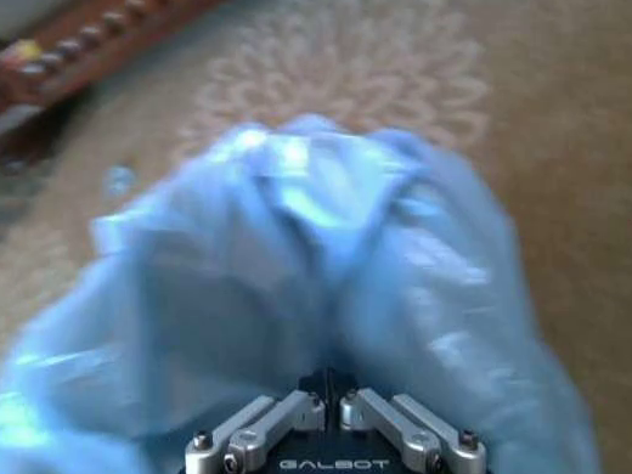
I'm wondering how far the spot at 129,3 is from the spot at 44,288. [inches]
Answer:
14 in
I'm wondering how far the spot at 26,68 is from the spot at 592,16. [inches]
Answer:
30 in
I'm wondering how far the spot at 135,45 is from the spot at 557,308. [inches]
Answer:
23 in
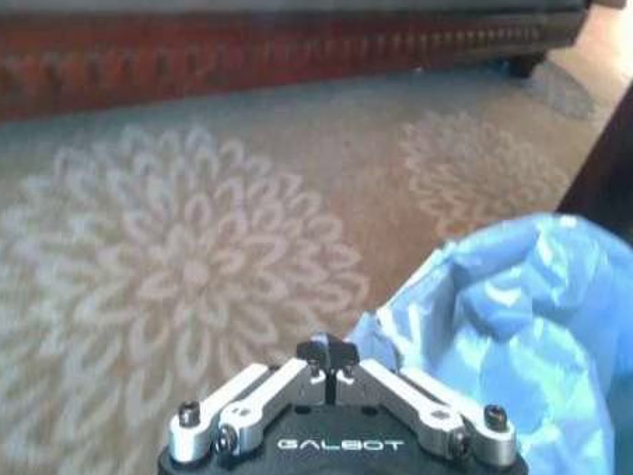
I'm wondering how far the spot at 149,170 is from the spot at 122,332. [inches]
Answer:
8 in
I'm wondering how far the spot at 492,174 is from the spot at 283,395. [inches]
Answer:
33 in
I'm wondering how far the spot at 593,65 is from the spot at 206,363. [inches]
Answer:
65 in
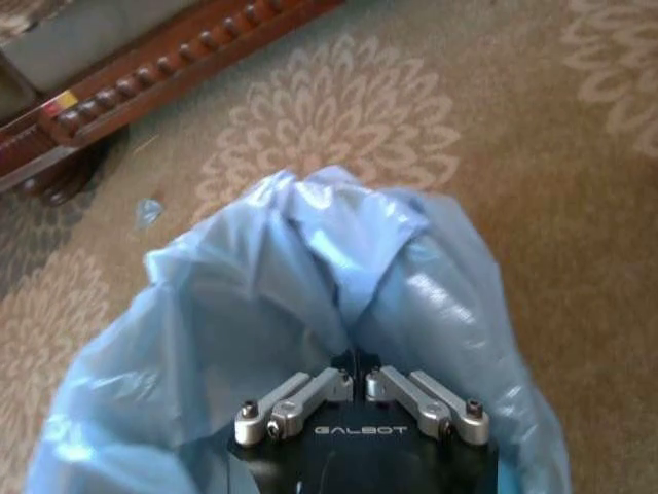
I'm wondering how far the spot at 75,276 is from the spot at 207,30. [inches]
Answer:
17 in
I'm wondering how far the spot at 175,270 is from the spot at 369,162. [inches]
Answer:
15 in
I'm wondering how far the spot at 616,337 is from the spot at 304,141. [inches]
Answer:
18 in
